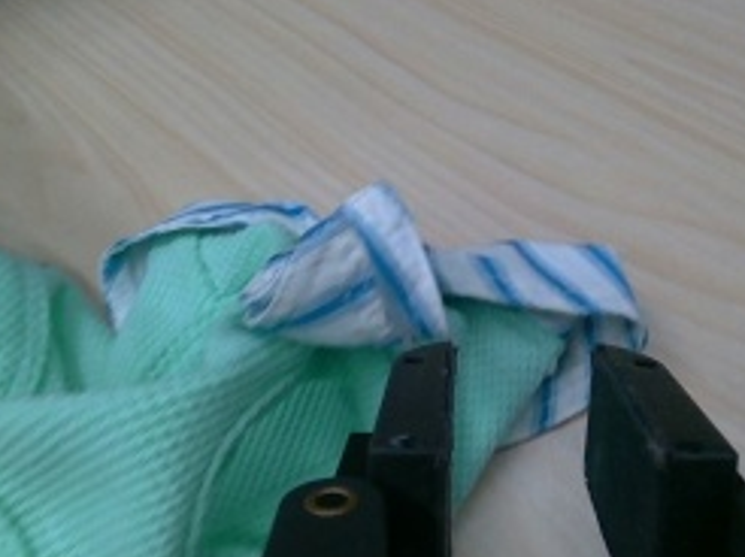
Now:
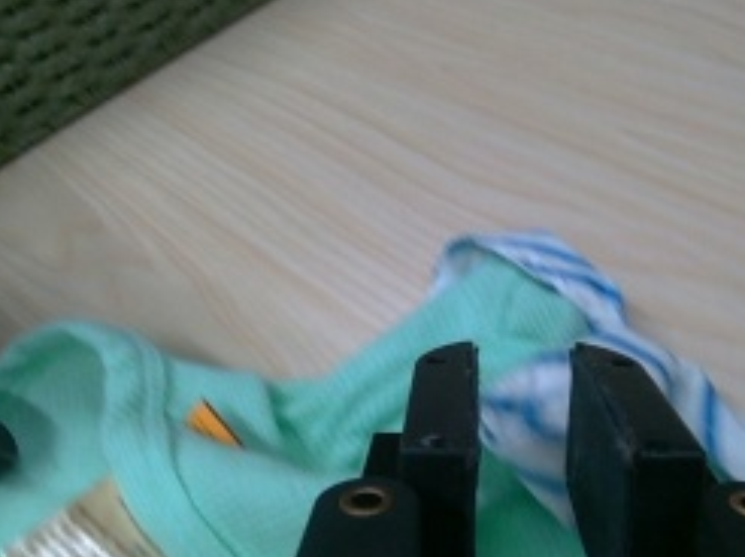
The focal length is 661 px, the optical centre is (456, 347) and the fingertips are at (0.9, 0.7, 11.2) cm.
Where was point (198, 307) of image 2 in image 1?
[136, 219]
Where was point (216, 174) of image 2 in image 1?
[165, 69]
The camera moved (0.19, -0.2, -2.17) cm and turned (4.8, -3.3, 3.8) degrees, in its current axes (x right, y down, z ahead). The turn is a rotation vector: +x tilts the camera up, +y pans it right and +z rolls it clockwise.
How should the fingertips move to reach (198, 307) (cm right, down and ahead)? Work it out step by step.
Match in image 1: (136, 219)
Lens distortion: small
Corrected for the turn = (136, 219) rotated by (-4.8, 3.3, -3.8) degrees = (179, 298)
Parallax in x = 179 - 198 = -19 px
Pixels from centre = 179 - 456 = -277 px
Depth = (focal length * move right - pixels from centre * move ahead) / parallax = (661 * 0.19 - (-277) * (-2.17)) / (-19) = (125.59 - 601.09) / (-19) = -475.5 / (-19) = 25.0 cm
Right of the camera = (x - centre x) * depth / focal length = (198 - 456) * 25.0 / 661 = -9.8 cm
Down from the camera = (y - centre y) * depth / focal length = (307 - 347) * 25.0 / 661 = -1.5 cm
Offset = (right, down, depth) - fingertips = (-9.8, -1.5, 25.0) - (0.9, 0.7, 11.2) = (-10.7, -2.2, 13.8) cm
Between the fingers? no
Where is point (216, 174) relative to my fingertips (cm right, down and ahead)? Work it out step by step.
Match in image 1: (165, 69)
Lens distortion: small
Corrected for the turn = (165, 69) rotated by (-4.8, 3.3, -3.8) degrees = (202, 155)
Parallax in y = 155 - 174 = -19 px
Pixels from centre = 155 - 347 = -192 px
Depth = (focal length * move down - pixels from centre * move ahead) / parallax = (661 * (-0.2) - (-192) * (-2.17)) / (-19) = (-132.2 - 416.64) / (-19) = -548.84 / (-19) = 28.9 cm
Right of the camera = (x - centre x) * depth / focal length = (216 - 456) * 28.9 / 661 = -10.5 cm
Down from the camera = (y - centre y) * depth / focal length = (174 - 347) * 28.9 / 661 = -7.6 cm
Offset = (right, down, depth) - fingertips = (-10.5, -7.6, 28.9) - (0.9, 0.7, 11.2) = (-11.4, -8.3, 17.7) cm
Between the fingers? no
